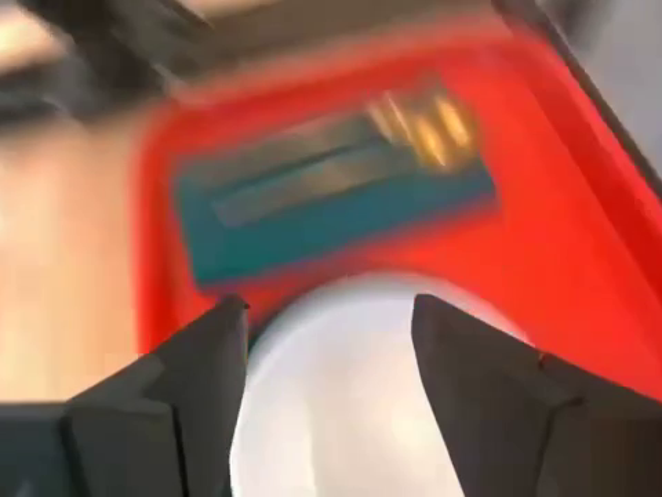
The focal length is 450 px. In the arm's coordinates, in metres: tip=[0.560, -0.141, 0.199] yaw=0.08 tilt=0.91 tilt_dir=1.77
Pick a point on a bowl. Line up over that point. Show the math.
Bowl: pixel (338, 387)
Going straight down, the gripper lands at: (341, 434)
Error right in the picture ≈ 0.001 m
Error up in the picture ≈ 0.023 m
Picture right, in the arm's axes = (cos(yaw), sin(yaw)) = (cos(0.08), sin(0.08)) = (0.997, 0.080)
Picture up, in the arm's axes = (-sin(yaw), cos(yaw)) = (-0.080, 0.997)
Move = error right * picture right + error up * picture up = 0.001 * (0.997, 0.080) + 0.023 * (-0.080, 0.997) = (-0.001, 0.023) m
Goal = tip + move = (0.560, -0.141) + (-0.001, 0.023) = (0.559, -0.118) m
Distance to move = sqrt((-0.001)^2 + 0.023^2) = 0.023 m
Lined up before the move (within 0.02 m)? 0.023 >= 0.02, so no
